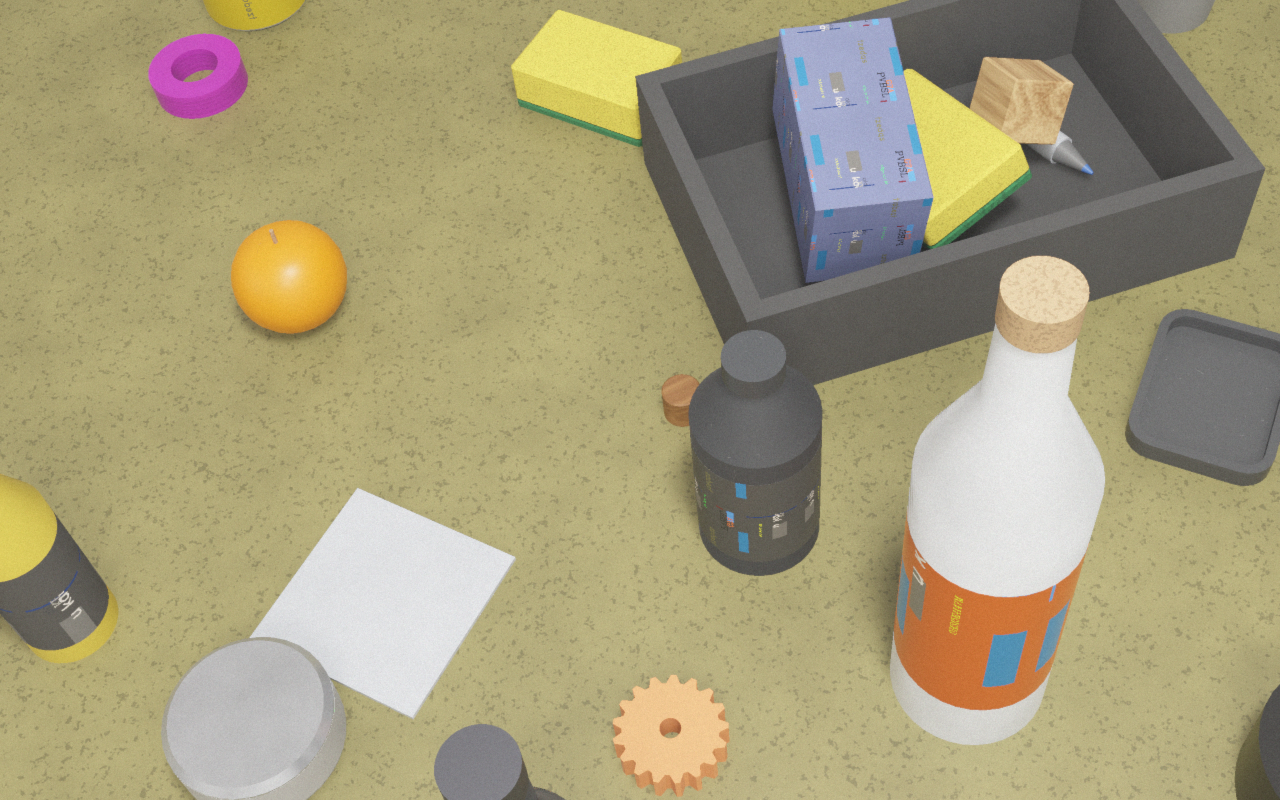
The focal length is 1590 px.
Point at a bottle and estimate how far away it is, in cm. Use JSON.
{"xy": [998, 521], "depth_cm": 61.2}
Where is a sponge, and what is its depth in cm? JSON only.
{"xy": [589, 74], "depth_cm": 101.0}
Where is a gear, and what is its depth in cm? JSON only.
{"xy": [677, 752], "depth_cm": 76.1}
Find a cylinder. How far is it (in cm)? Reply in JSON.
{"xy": [678, 398], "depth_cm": 87.6}
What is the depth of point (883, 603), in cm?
81.7
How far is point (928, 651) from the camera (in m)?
0.713
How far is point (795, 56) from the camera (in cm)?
89.1
